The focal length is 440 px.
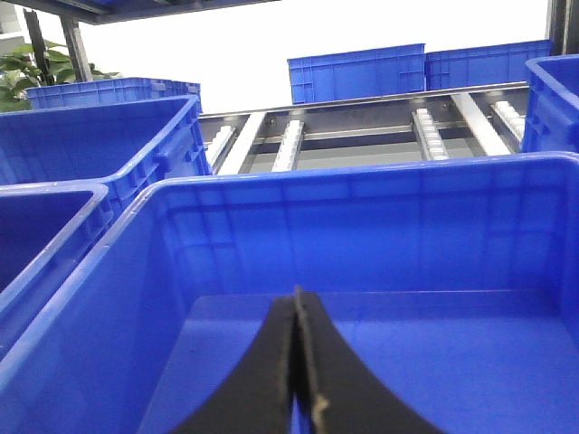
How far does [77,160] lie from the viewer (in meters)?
0.849

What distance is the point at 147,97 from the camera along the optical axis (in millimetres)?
1547

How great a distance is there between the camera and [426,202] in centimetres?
44.7

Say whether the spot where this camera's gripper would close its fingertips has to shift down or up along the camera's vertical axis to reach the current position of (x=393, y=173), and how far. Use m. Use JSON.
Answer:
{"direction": "up", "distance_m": 0.065}

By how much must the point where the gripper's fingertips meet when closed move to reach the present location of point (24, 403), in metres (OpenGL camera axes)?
(-0.166, -0.091, -0.162)

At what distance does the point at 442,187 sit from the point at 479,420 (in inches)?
8.13

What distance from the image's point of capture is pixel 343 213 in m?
0.465

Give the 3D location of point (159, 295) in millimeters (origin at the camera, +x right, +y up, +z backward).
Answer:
(-131, -91, -461)

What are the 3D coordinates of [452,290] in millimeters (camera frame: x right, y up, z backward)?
(185, -94, -499)

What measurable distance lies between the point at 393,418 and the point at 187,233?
45.6 cm

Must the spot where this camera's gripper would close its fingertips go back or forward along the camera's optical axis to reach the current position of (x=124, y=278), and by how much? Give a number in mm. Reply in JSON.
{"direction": "forward", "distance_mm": 282}

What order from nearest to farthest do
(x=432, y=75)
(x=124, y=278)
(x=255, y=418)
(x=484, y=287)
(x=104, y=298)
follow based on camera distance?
(x=255, y=418), (x=104, y=298), (x=124, y=278), (x=484, y=287), (x=432, y=75)

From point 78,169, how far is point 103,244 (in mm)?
539

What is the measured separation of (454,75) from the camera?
168.5 cm

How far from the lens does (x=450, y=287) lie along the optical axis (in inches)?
19.60

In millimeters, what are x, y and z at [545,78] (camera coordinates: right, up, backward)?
(353, 175, -614)

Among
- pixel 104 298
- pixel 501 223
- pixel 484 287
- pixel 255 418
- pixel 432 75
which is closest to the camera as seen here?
pixel 255 418

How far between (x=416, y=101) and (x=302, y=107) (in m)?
0.275

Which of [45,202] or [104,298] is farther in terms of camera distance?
[45,202]

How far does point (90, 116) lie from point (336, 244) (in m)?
0.555

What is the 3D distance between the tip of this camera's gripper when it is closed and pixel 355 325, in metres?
0.381

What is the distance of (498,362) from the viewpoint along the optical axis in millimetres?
416

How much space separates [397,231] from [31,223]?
420mm

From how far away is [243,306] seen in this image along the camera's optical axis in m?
0.523

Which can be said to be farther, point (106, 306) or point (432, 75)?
point (432, 75)

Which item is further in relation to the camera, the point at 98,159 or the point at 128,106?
the point at 98,159

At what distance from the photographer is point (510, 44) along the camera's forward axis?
1.638m
